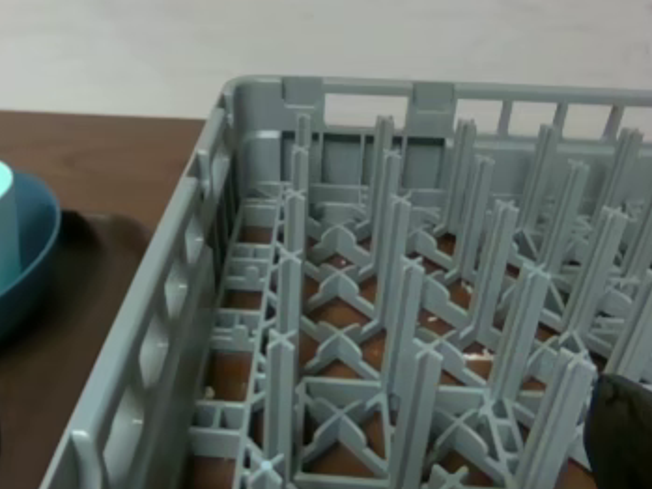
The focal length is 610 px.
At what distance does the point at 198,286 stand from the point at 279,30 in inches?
13.18

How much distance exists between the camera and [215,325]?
0.332 metres

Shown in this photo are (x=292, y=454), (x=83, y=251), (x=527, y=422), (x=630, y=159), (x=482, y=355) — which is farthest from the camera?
(x=630, y=159)

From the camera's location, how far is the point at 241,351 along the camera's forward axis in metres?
0.330

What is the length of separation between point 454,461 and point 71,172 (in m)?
0.387

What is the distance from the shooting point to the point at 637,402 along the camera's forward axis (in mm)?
88

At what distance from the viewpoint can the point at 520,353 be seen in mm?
299

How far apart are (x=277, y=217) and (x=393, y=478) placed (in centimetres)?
21.5

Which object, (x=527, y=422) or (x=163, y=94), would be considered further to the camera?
(x=163, y=94)

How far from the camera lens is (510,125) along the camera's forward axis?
0.500m

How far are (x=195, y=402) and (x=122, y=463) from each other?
0.294 ft

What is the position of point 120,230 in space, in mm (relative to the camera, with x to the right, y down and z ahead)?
(-149, -10, 429)

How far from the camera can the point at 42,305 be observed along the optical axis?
359 millimetres

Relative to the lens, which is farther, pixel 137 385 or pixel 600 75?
pixel 600 75

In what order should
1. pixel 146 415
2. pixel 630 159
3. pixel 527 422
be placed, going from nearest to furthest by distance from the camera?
pixel 146 415 → pixel 527 422 → pixel 630 159

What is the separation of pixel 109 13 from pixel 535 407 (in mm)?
491

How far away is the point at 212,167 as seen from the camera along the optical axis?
325 mm

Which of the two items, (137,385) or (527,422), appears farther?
(527,422)

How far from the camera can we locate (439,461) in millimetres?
278

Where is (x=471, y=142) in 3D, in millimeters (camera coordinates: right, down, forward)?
(104, -74, 442)

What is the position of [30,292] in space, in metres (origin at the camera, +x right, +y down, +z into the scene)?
(-0.163, 0.026, 0.325)

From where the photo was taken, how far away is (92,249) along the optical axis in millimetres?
411

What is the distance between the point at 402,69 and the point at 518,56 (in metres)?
0.104
